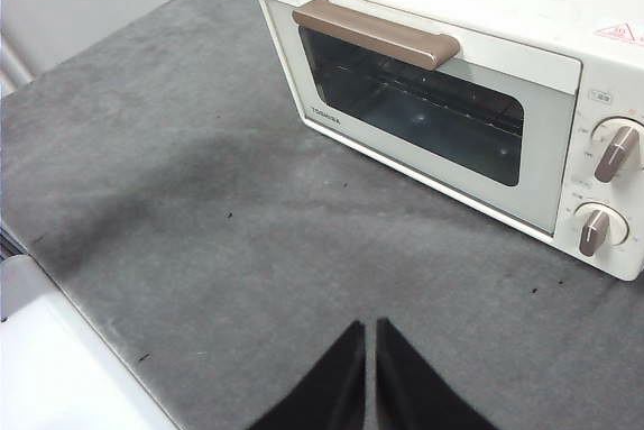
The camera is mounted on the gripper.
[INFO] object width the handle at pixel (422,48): 2.5 centimetres
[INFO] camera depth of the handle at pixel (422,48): 31.5 centimetres
